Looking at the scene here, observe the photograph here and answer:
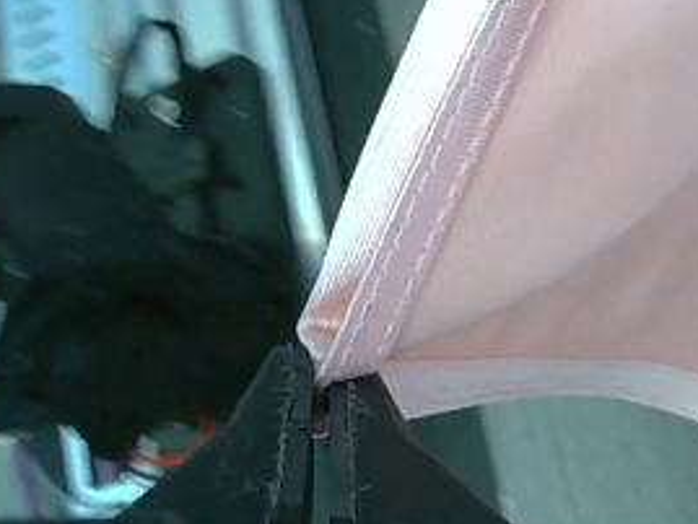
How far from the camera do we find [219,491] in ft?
0.302

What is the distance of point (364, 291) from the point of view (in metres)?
0.126

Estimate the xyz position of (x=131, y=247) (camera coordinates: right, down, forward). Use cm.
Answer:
(-5.3, -0.3, 24.7)

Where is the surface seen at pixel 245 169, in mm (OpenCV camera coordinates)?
(-37, -33, 362)

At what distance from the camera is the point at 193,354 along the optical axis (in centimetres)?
27.9

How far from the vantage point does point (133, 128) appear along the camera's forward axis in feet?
1.267

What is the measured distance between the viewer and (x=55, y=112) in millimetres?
269

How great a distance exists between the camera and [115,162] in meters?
0.271

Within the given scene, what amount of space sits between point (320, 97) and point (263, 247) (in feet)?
0.192

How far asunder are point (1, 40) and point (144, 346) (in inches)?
9.23

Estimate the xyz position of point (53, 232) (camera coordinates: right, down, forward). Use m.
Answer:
(-0.069, -0.007, 0.236)

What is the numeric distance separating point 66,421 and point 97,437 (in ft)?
0.045

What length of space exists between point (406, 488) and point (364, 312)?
0.124ft

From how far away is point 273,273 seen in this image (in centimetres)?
34.3

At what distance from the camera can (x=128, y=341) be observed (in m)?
0.253

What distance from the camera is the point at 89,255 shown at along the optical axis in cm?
23.7
